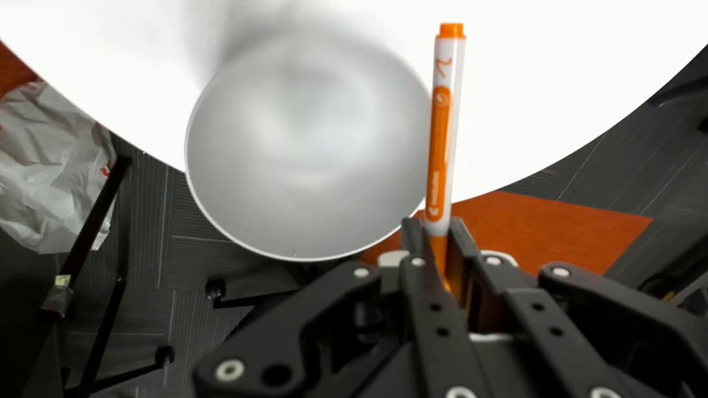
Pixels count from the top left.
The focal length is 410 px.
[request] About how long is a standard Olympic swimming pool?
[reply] 50 metres
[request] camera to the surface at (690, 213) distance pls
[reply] 167.0 cm from the camera.
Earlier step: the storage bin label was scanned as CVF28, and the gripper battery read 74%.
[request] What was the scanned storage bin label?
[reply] CVF28
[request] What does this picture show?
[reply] A black gripper holds an orange and white marker beside a grey bowl on a white table, with a dark floor below.
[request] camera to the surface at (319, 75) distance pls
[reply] About 29.4 cm.
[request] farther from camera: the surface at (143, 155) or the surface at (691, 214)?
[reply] My answer is the surface at (691, 214).
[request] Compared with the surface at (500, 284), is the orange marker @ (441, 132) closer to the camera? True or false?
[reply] False
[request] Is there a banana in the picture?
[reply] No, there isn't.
